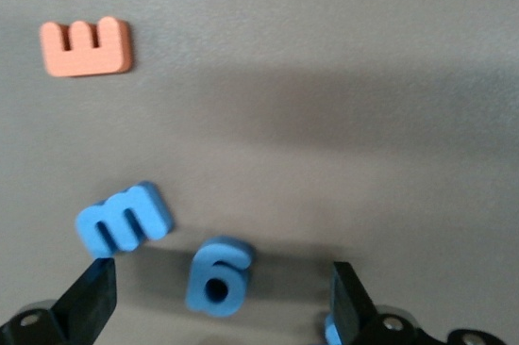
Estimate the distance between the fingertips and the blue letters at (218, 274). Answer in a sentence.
Measured from the fingertips, the blue letters at (218, 274) is 2 cm away.
